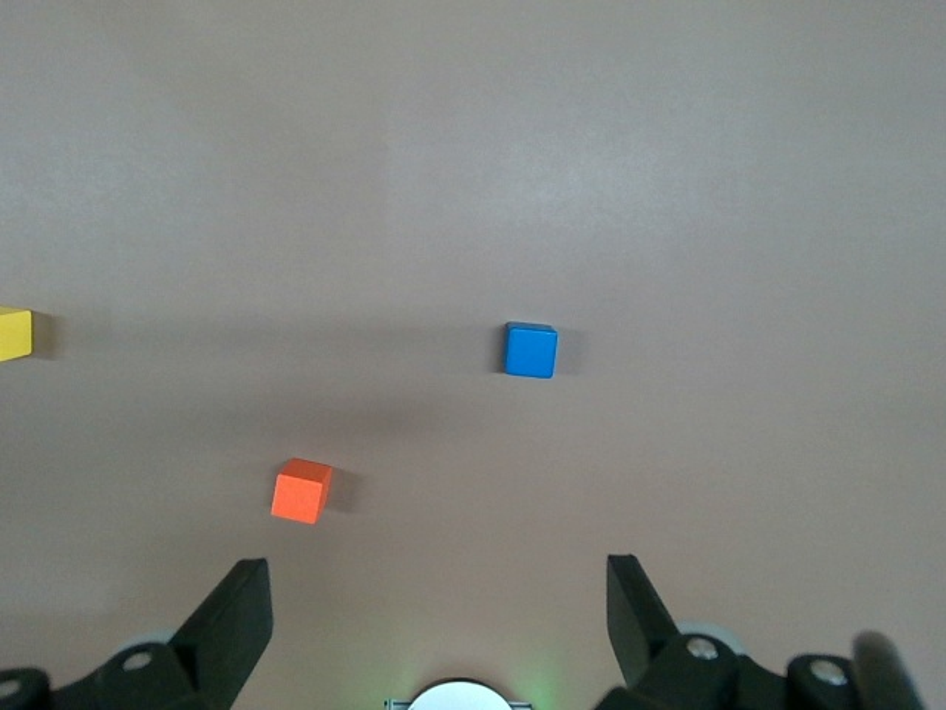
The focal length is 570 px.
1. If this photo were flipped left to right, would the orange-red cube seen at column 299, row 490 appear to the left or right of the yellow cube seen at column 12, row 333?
left
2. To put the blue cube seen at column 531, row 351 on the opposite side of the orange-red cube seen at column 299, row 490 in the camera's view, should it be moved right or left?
left
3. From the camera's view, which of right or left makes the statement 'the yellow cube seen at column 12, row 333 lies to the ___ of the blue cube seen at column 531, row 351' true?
left
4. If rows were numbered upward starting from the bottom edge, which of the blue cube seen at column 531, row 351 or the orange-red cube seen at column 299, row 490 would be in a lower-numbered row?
the orange-red cube
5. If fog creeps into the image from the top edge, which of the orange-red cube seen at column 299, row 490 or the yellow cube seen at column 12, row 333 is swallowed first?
the yellow cube
